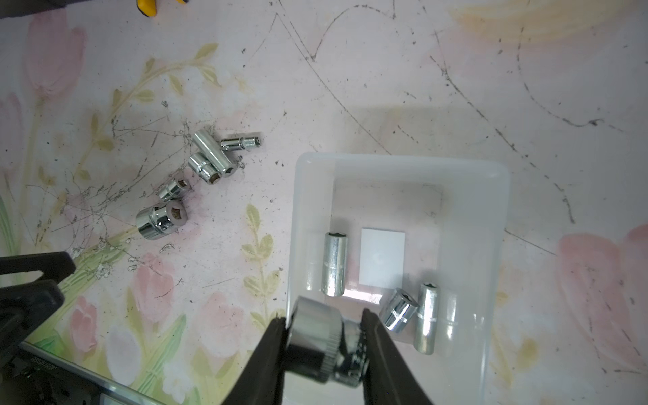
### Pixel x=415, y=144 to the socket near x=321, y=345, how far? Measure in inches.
about 6.3 in

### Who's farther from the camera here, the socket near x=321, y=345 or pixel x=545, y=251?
pixel x=545, y=251

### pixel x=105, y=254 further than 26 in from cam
nope

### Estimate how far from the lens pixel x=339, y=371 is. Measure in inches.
about 3.1 in

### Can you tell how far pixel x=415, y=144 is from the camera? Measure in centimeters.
about 18.6 cm

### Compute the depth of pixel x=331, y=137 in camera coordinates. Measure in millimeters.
about 203 mm

